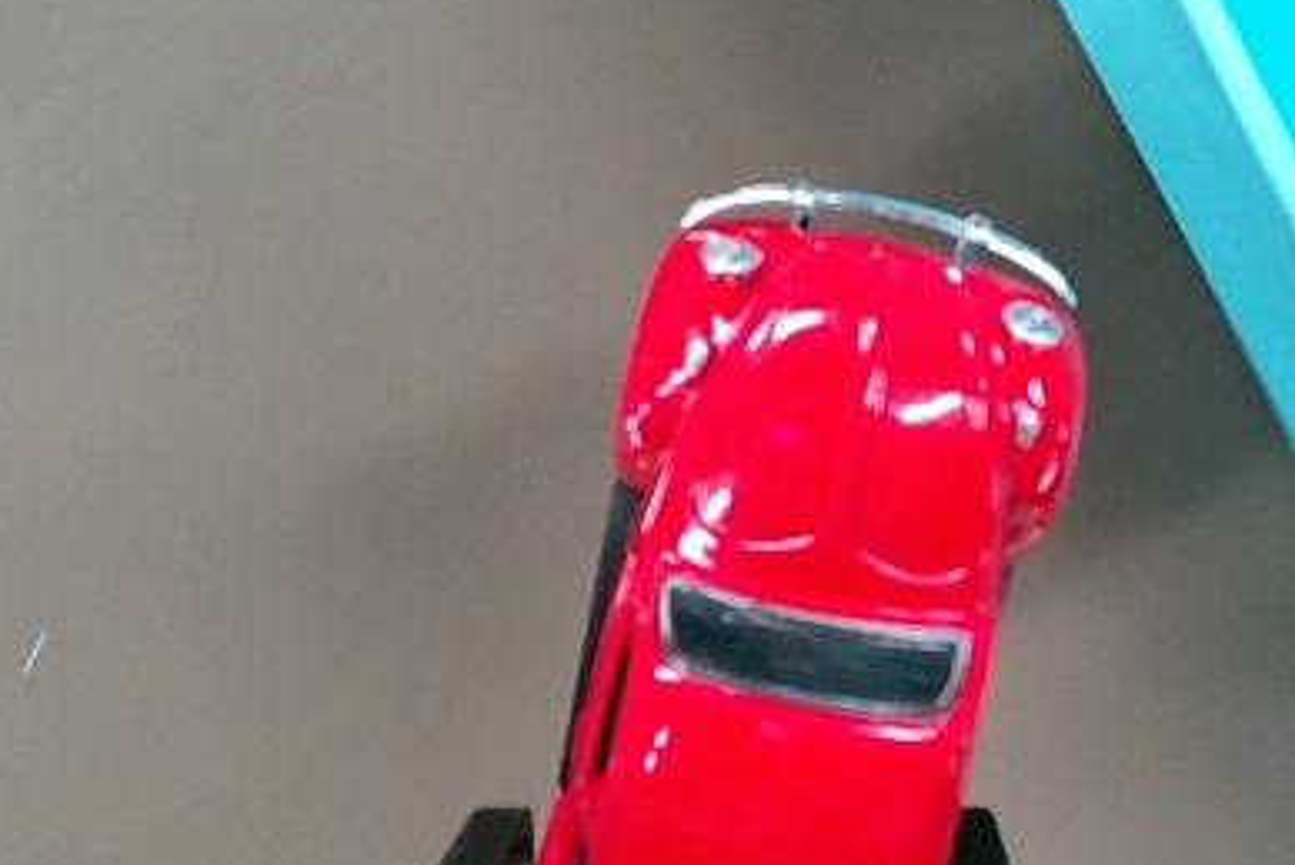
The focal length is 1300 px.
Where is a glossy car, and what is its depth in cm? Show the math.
Location: (849, 429)
Endpoints: (593, 617), (978, 702)
Size in the image = √((978 − 593)² + (702 − 617)²) = 394 px
Actual size ≈ 3.9 cm
Distance from the camera = focal length × actual size ÷ size in the image = 1300 × 3.9 ÷ 394 = 12.9 cm
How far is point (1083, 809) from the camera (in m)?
0.316
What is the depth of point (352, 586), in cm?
27.9
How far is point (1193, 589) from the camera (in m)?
0.299
